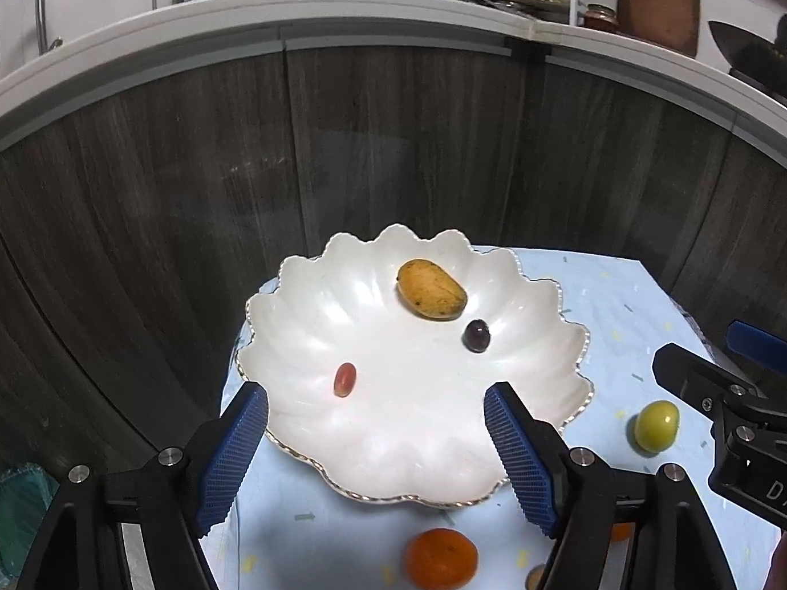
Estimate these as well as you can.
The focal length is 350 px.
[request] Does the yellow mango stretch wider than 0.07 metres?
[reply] No.
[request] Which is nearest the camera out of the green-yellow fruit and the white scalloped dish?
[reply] The green-yellow fruit.
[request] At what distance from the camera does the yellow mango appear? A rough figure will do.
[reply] 0.34 metres.
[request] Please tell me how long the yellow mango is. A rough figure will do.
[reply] 0.08 metres.
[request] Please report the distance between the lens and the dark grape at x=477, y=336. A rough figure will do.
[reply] 0.31 metres.
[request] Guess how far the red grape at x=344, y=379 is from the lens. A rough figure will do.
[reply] 0.28 metres.
